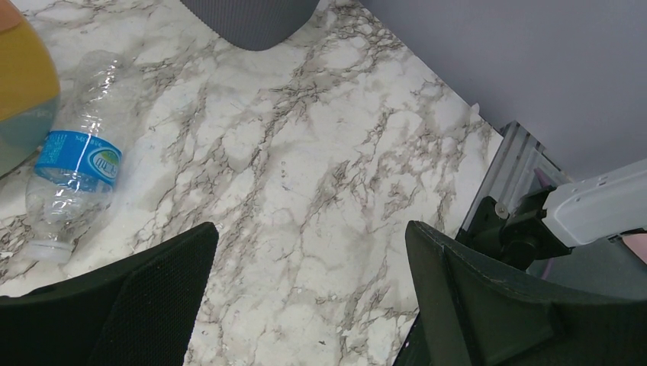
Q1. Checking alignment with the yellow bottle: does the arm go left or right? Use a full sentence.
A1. Aligning the TCP with the yellow bottle requires a shift to the left.

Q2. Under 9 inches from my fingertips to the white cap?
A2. No

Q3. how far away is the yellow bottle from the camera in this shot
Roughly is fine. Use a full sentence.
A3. Judging by eye, the yellow bottle is 10 inches from the camera.

